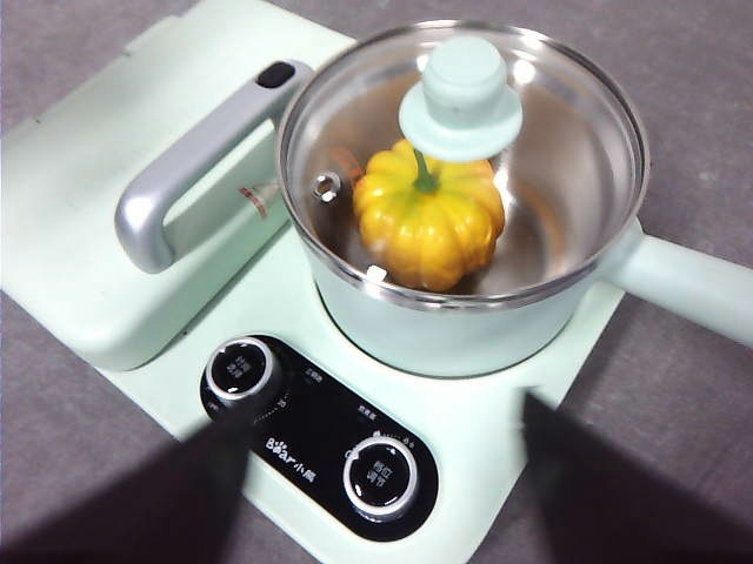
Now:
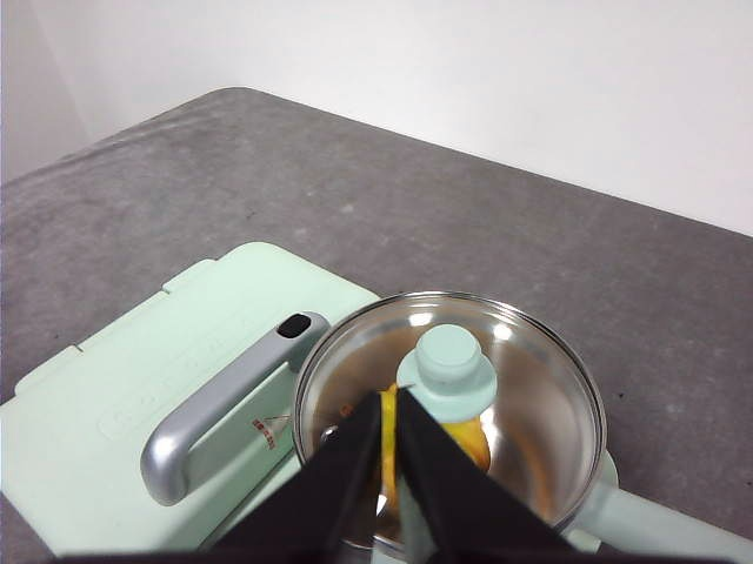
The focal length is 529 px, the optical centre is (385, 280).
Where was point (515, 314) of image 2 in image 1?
[544, 44]
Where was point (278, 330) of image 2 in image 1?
[257, 81]
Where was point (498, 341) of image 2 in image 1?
[519, 85]
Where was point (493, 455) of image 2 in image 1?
[507, 219]
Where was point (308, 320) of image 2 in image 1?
[293, 69]
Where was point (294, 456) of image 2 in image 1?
[291, 228]
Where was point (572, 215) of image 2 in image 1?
out of view
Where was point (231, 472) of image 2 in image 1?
[220, 241]
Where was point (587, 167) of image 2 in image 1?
out of view
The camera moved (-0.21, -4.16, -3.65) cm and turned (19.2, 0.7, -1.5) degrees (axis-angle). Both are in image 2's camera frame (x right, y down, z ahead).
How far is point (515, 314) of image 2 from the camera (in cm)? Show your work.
Match in image 1: (544, 44)
Lens distortion: small
Corrected for the turn = (544, 44) rotated by (-19.2, -0.7, 1.5) degrees = (528, 239)
Parallax in y = 239 - 314 = -75 px
Pixels from centre = 239 - 280 = -41 px
Depth = (focal length · move down - pixels from centre · move ahead) / parallax = (529 · (-4.16) - (-41) · (-3.65)) / (-75) = (-2200.64 - 149.65) / (-75) = -2350.29 / (-75) = 31.3 cm
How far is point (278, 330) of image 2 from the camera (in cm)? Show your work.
Match in image 1: (257, 81)
Lens distortion: small
Corrected for the turn = (257, 81) rotated by (-19.2, -0.7, 1.5) degrees = (261, 264)
Parallax in y = 264 - 330 = -66 px
Pixels from centre = 264 - 280 = -16 px
Depth = (focal length · move down - pixels from centre · move ahead) / parallax = (529 · (-4.16) - (-16) · (-3.65)) / (-66) = (-2200.64 - 58.4) / (-66) = -2259.04 / (-66) = 34.2 cm
